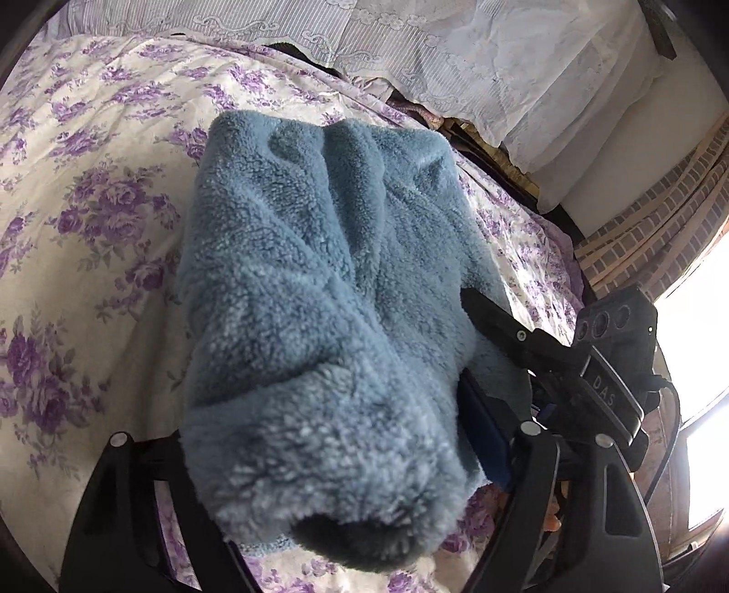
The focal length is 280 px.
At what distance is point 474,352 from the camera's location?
0.357ft

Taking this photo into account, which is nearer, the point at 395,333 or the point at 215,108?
the point at 395,333

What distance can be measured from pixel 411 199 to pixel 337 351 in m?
0.094

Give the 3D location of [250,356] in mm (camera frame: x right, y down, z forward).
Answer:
(-26, 13, 62)

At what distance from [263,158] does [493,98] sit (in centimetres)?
66.3

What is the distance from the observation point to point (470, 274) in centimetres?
12.7

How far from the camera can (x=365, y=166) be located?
0.117 metres

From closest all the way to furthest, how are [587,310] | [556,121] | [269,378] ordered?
[269,378] → [587,310] → [556,121]

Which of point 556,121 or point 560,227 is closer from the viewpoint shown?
point 556,121

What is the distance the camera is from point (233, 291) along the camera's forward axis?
0.064 metres

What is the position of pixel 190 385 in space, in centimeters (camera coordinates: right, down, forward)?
(-4.5, 2.3, 6.1)

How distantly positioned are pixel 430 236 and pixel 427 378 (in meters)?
0.066

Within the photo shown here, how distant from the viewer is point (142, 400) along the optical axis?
0.260ft

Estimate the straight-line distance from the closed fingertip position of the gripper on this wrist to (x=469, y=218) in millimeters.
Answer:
103

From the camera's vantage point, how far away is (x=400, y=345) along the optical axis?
0.305 feet

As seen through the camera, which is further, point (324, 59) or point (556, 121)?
point (556, 121)

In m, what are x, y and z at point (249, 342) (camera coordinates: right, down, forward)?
(-0.027, 0.010, 0.062)

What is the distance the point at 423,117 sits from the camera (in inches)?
21.14

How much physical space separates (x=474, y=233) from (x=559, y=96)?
0.748 meters

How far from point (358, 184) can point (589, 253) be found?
93.0 cm

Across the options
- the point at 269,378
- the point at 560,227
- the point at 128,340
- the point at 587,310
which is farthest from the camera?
the point at 560,227

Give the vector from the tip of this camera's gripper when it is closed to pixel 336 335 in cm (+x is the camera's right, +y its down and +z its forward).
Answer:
(-0.6, -2.5, -5.8)

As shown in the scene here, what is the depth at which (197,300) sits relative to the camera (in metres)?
0.064

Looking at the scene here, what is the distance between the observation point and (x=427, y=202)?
0.136 metres

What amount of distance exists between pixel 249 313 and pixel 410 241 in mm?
78

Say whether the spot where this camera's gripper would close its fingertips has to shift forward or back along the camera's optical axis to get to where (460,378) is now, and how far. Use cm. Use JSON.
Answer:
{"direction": "back", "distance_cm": 3.0}

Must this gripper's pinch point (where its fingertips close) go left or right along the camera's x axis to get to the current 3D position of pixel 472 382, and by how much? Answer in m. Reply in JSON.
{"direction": "right", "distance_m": 0.042}
